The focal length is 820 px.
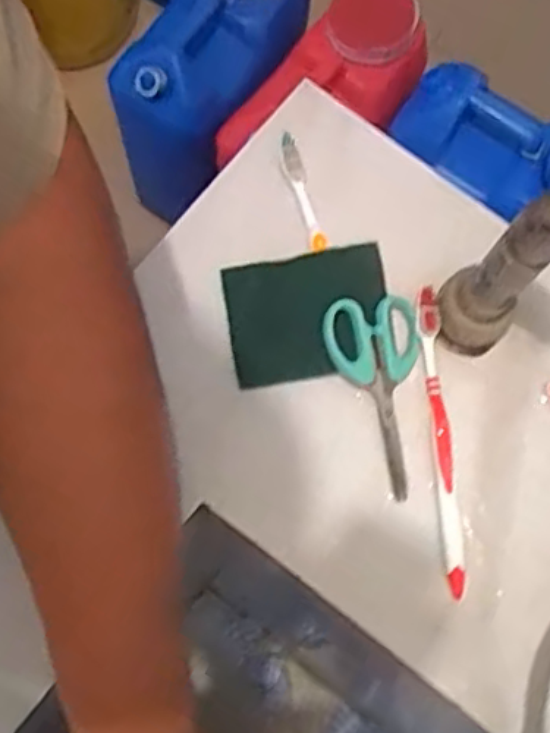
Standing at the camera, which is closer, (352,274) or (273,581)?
(352,274)

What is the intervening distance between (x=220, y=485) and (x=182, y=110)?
2.516 ft

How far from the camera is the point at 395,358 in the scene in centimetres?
50.8

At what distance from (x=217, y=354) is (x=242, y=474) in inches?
3.04

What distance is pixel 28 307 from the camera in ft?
1.013

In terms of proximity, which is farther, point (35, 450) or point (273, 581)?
point (273, 581)

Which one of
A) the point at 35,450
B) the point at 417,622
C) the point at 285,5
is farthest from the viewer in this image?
the point at 285,5

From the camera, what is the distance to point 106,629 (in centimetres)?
35.0

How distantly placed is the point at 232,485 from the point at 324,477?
57mm

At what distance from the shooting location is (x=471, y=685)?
471 millimetres

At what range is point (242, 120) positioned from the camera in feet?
3.565

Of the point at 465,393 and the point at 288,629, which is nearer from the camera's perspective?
the point at 465,393

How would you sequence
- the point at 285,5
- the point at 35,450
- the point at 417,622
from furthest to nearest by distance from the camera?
the point at 285,5 → the point at 417,622 → the point at 35,450

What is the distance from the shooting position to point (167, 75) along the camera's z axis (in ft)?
3.592

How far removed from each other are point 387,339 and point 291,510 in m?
0.121

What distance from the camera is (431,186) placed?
0.555m

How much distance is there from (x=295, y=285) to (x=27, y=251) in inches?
9.19

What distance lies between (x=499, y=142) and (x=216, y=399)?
749mm

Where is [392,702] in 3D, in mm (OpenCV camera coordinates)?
(121, 346, 829)

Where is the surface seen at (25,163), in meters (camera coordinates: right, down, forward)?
(-0.088, -0.072, 0.290)

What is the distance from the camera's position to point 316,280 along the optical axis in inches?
20.08

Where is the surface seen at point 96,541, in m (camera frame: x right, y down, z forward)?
(-0.076, 0.075, 0.342)

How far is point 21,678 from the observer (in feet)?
1.555
